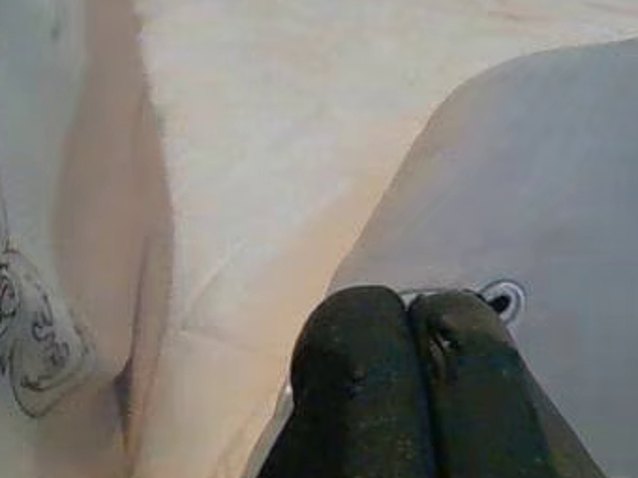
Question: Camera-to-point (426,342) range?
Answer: 82 mm

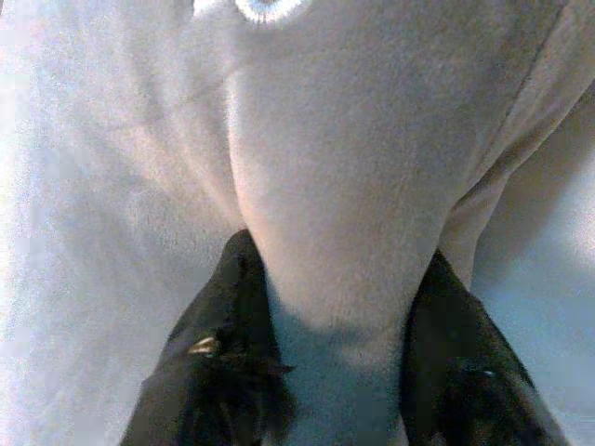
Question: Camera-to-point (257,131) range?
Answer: 64 mm

